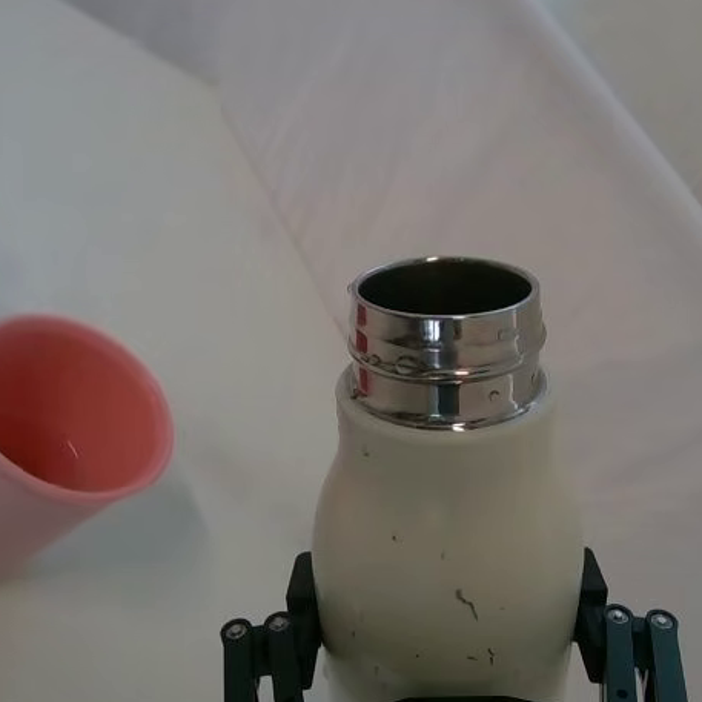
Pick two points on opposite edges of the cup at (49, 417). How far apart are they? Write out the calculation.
Real size ≈ 7.3 cm
Endpoints: (49, 315), (49, 543)
Apparent size = 543 - 315 = 228 px
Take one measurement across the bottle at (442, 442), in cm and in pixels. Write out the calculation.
Real size ≈ 10.0 cm
Endpoints: (433, 257), (455, 693)
Apparent size = √((455 - 433)² + (693 - 257)²) = 437 px
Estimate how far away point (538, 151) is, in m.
0.465
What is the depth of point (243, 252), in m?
0.496
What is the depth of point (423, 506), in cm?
12.4
